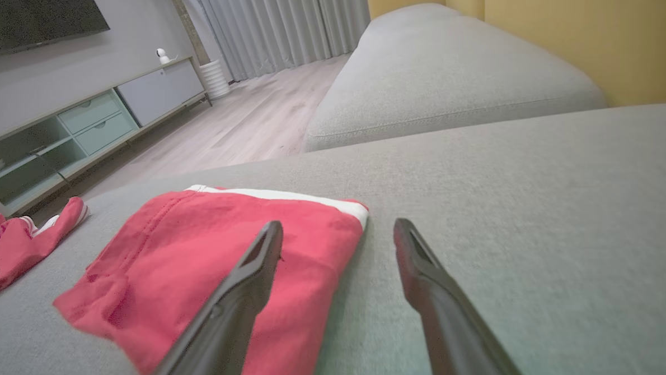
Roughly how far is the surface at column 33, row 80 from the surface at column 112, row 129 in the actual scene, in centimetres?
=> 55.2 cm
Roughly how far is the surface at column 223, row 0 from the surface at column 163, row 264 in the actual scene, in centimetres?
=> 411.0 cm
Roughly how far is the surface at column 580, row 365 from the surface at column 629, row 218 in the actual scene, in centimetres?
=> 11.3 cm
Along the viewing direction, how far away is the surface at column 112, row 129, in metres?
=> 1.932 m
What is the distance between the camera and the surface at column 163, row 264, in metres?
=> 0.166 m
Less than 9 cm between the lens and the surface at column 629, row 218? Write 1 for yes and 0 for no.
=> 0
